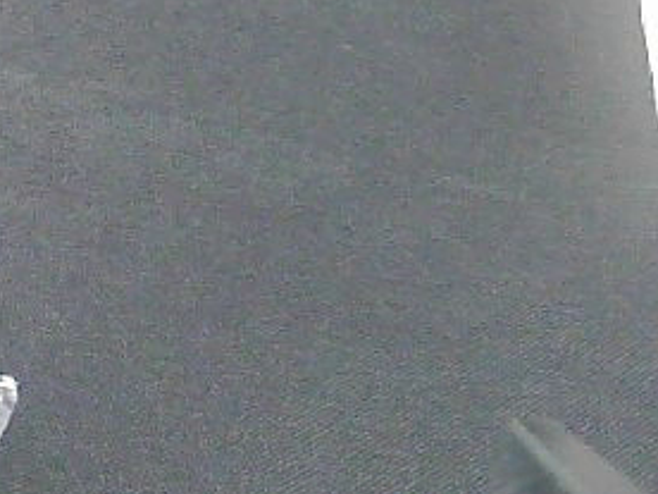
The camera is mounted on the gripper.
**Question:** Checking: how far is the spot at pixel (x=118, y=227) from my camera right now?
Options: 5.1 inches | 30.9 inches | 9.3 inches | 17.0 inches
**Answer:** 17.0 inches

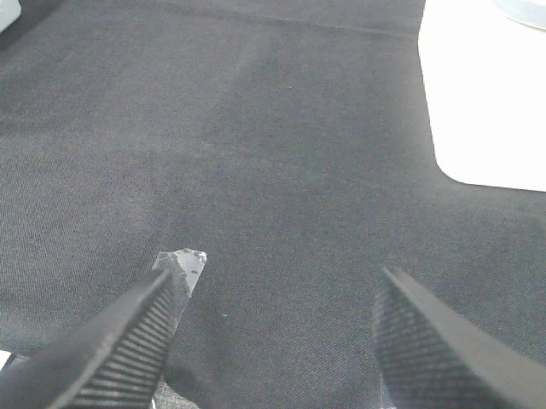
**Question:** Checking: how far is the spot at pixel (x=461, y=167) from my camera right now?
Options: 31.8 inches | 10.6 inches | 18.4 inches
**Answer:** 18.4 inches

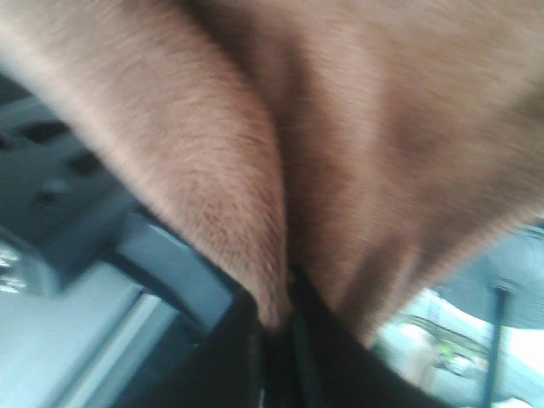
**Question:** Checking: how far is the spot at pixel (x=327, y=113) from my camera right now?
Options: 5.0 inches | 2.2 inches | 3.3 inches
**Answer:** 5.0 inches

